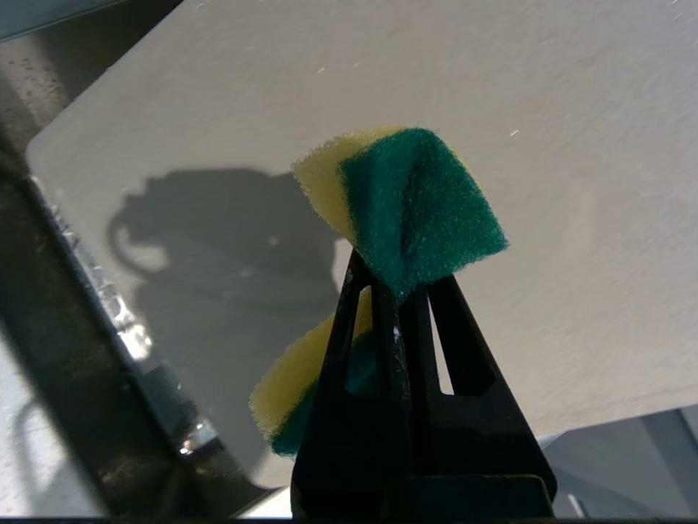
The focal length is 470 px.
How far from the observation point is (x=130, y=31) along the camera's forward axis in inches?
16.82

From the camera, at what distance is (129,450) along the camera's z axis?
1.404 feet

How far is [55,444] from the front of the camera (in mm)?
328

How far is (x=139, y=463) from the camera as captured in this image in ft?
1.42

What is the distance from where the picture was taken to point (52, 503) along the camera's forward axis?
1.057 feet

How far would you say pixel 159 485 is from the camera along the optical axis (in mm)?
445

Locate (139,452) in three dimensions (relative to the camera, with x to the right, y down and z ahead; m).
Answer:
(-0.202, 0.182, 0.447)

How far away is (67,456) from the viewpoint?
1.079ft

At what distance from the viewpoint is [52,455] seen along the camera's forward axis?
327 mm

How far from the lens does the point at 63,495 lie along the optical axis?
0.32 meters
